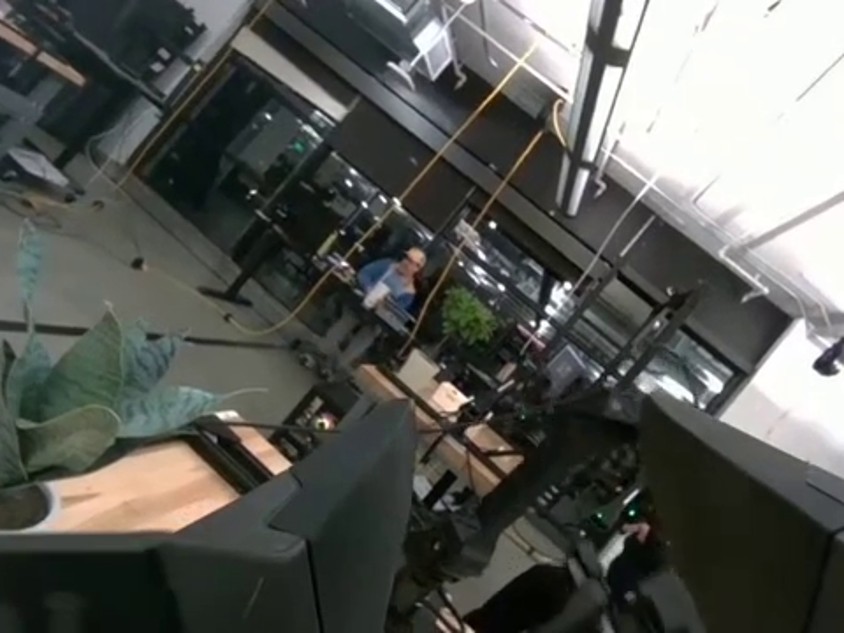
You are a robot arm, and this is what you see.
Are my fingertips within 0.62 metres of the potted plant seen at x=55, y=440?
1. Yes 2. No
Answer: 1
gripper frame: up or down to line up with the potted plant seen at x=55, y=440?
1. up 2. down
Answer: 2
